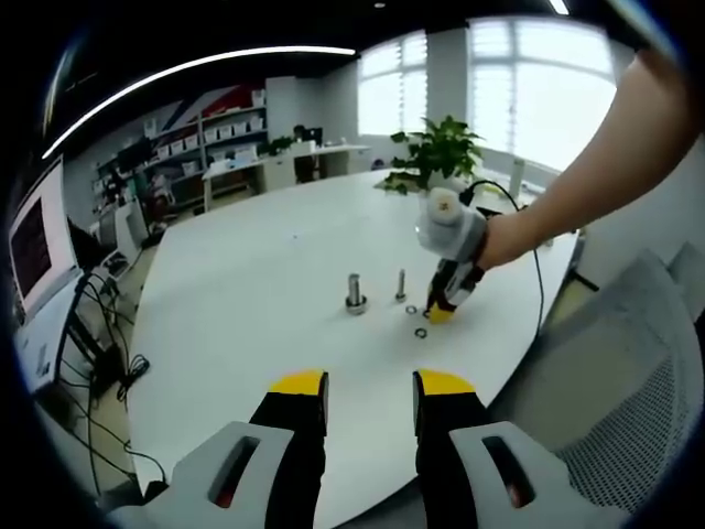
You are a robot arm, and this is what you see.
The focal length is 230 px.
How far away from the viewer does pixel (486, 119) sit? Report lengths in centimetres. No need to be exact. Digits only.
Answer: 194
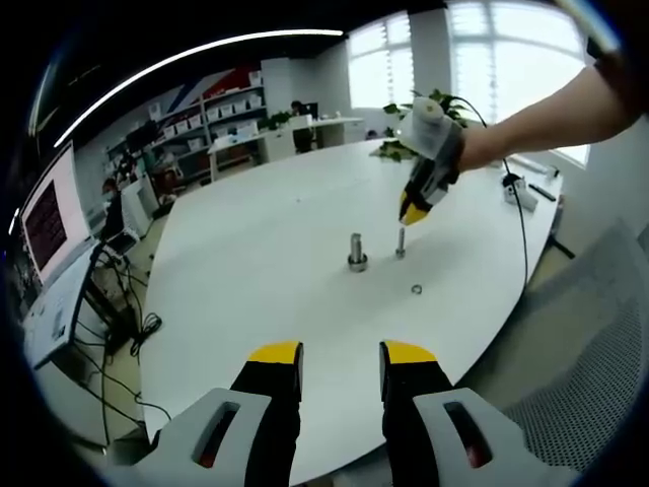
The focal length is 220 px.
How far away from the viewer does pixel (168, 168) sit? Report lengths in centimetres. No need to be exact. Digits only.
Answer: 332
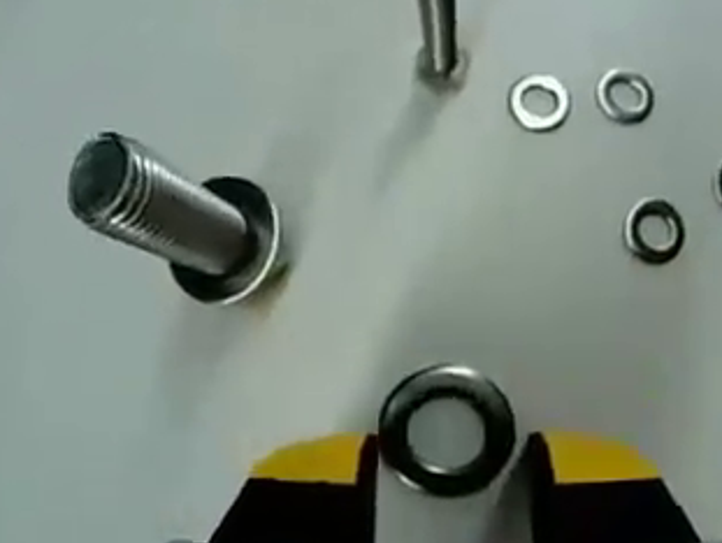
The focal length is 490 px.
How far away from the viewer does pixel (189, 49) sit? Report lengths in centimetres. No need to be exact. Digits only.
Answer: 16
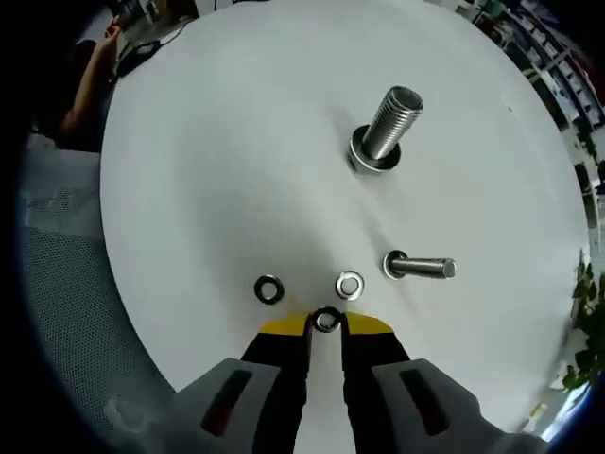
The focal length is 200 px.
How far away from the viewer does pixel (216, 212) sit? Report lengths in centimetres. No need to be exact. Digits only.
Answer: 13
